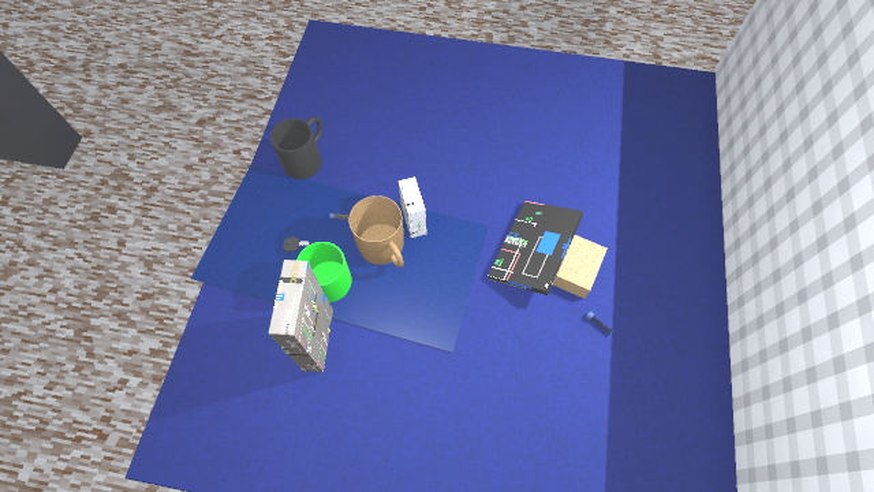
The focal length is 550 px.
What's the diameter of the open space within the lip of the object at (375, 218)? 3.3 inches
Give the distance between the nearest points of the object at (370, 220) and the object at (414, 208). 0.4 inches
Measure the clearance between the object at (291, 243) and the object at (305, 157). 5.0 inches
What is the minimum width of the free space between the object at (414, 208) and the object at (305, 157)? 7.2 inches
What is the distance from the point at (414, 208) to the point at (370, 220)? 4.2 inches
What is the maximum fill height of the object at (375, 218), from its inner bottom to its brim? 3.6 inches
